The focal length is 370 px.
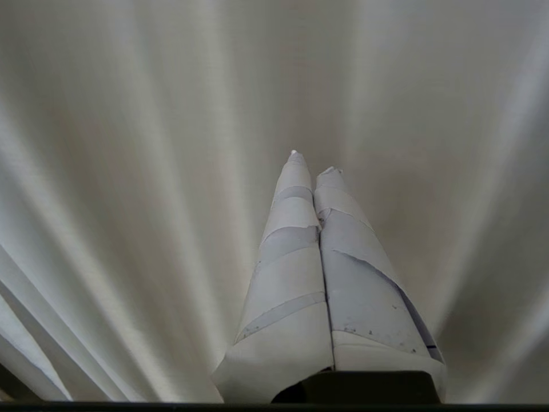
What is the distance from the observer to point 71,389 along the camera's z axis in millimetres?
789

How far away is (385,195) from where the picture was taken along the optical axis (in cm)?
58.1

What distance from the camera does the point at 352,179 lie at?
0.56m

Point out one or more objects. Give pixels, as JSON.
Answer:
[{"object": "curtains", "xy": [113, 171]}]

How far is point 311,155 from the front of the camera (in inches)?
21.10
